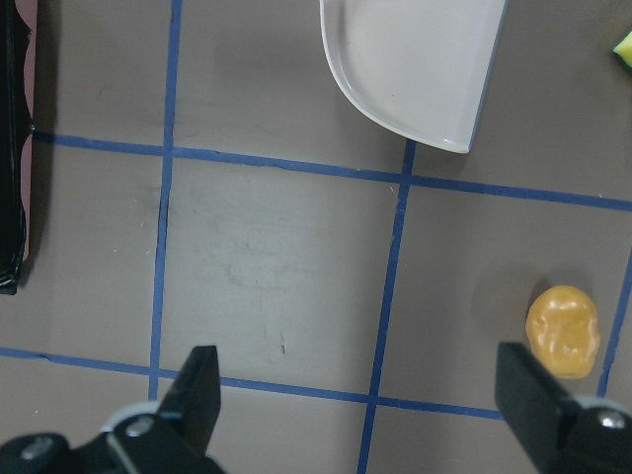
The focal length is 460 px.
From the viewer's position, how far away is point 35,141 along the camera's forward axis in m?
0.466

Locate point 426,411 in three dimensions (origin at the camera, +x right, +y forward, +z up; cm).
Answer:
(11.0, 49.3, -18.7)

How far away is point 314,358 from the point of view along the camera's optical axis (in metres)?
0.489

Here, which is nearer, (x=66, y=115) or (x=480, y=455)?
(x=66, y=115)

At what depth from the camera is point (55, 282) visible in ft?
1.598

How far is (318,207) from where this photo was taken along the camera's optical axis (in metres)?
0.465

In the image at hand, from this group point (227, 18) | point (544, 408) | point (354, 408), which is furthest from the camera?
point (354, 408)

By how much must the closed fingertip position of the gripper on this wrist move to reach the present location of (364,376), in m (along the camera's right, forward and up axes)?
(0.032, 0.331, -0.111)

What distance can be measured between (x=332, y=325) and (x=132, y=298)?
0.212 metres

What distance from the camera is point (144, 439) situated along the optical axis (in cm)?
9.2

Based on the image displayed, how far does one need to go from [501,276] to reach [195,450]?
1.436 feet

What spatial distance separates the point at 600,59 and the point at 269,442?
513 millimetres

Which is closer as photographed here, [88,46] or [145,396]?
[88,46]

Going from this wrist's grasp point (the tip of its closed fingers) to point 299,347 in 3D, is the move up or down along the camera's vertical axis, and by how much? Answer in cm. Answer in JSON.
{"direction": "down", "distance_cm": 7.9}

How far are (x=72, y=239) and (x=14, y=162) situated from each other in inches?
3.62

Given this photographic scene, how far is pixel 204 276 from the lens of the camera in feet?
1.574

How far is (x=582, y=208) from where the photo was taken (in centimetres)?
45.5

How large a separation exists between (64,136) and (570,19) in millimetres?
503

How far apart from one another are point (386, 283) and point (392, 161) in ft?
0.408

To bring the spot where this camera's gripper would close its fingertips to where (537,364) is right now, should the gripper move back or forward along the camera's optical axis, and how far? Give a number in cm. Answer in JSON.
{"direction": "back", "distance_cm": 3.5}

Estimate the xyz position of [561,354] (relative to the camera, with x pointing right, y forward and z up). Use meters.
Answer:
(0.220, 0.426, -0.109)

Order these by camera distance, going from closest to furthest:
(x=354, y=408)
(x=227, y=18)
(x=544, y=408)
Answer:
(x=544, y=408)
(x=227, y=18)
(x=354, y=408)

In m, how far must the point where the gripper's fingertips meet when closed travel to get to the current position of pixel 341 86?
0.287

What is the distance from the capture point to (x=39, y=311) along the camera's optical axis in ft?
1.616

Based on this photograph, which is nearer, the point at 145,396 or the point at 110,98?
the point at 110,98

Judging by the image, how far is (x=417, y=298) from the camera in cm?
47.5

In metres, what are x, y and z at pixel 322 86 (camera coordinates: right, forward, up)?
(-0.001, 0.448, 0.145)
